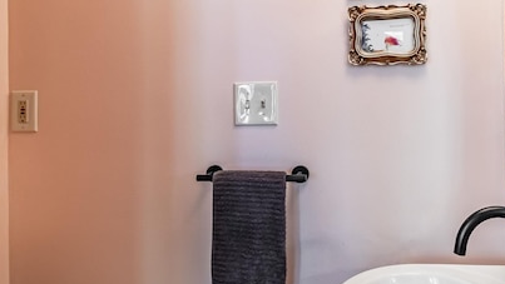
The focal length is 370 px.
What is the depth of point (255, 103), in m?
1.010
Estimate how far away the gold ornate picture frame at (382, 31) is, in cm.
94.8
